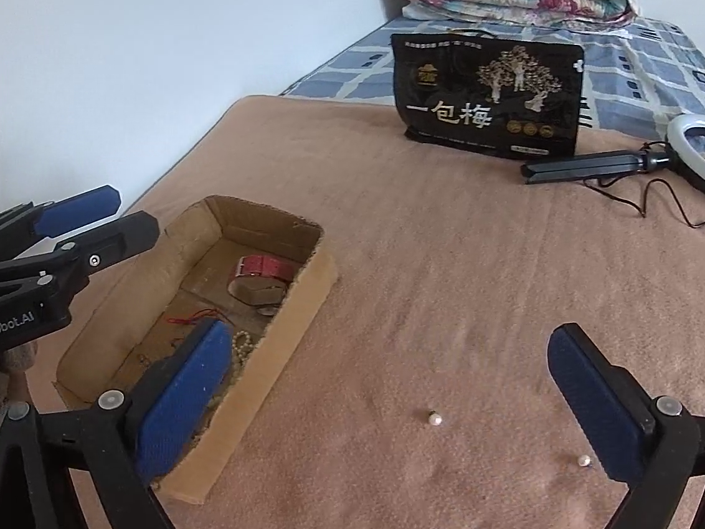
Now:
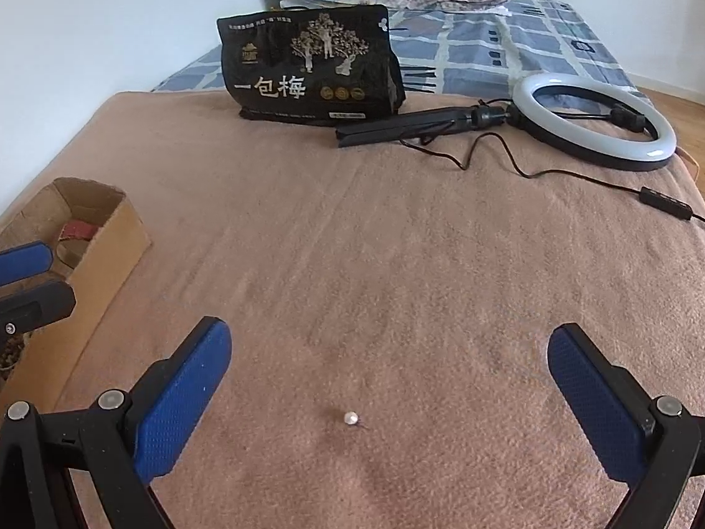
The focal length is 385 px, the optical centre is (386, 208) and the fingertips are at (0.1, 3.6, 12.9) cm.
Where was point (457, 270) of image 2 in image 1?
[654, 320]
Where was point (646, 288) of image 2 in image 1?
out of view
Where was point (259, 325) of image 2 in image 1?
[487, 375]
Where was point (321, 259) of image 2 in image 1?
[538, 306]
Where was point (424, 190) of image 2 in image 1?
[614, 237]
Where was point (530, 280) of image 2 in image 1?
out of view
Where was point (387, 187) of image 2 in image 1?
[582, 231]
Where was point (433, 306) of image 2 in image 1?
[640, 354]
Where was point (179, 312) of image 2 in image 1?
[394, 360]
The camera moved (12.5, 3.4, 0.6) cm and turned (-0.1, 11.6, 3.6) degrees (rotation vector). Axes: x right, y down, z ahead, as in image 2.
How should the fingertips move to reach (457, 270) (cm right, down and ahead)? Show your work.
Same point in image 1: (654, 320)
Lens distortion: too large to triangulate
Depth ≈ 30.2 cm
Right of the camera ≈ 5.7 cm
Down from the camera ≈ 5.0 cm
From the fingertips = (right, down, depth) − fingertips = (5.7, 5.0, 30.2) − (0.1, 3.6, 12.9) = (5.6, 1.4, 17.3) cm
Between the fingers? no
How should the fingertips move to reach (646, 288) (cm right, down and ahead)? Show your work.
Same point in image 1: out of view, so can't triangulate
Depth ≈ 26.9 cm
Right of the camera ≈ 22.4 cm
Down from the camera ≈ 6.9 cm
From the fingertips = (right, down, depth) − fingertips = (22.4, 6.9, 26.9) − (0.1, 3.6, 12.9) = (22.3, 3.3, 14.0) cm
Between the fingers? no
